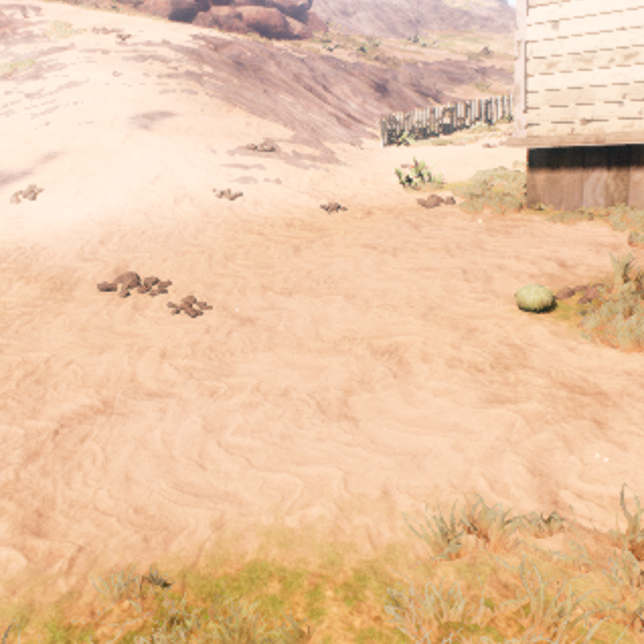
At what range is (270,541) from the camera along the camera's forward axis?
3033 millimetres

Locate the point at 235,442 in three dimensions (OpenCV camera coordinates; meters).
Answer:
(-0.54, 0.73, 3.96)

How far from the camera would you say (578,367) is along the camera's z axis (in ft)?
15.2

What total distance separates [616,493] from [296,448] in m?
1.69

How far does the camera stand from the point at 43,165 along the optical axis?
41.8ft

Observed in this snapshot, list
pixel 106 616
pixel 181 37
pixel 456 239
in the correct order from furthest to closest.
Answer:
1. pixel 181 37
2. pixel 456 239
3. pixel 106 616

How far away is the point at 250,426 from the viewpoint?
13.6ft

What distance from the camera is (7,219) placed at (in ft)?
33.6

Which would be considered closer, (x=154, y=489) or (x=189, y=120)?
(x=154, y=489)

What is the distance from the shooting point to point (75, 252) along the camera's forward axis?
28.1 ft

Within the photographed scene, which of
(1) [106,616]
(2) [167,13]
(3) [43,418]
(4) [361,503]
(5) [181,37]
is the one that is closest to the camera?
(1) [106,616]

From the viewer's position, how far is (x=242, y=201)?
439 inches

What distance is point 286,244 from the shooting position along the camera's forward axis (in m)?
8.96

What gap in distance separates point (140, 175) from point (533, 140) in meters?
6.85

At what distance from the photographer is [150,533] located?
316cm

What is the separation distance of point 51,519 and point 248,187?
9.34 metres

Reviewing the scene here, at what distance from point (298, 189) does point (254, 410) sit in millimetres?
8667

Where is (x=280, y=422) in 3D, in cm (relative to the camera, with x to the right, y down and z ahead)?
(-28, 64, 415)

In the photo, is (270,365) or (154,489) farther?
(270,365)

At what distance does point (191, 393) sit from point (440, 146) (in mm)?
16500

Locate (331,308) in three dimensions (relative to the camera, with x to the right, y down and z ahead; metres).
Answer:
(0.06, -0.13, 6.16)

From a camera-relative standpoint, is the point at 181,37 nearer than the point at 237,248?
No

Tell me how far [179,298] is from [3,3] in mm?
21727
